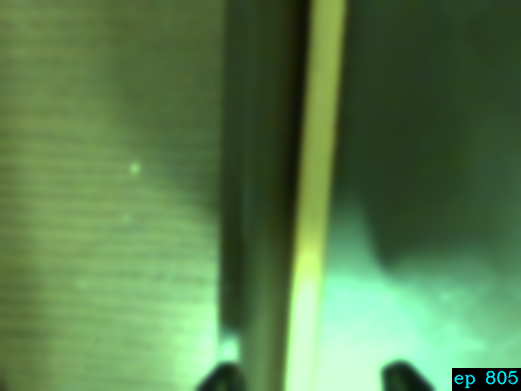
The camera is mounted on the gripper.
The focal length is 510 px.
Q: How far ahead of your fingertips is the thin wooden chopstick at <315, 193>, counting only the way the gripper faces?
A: The approach-axis offset between the TCP and the thin wooden chopstick at <315, 193> is 2.8 cm.
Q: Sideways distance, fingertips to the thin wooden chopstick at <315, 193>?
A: Lining my fingers up with the thin wooden chopstick at <315, 193> takes a sideways move of 0.3 cm right.
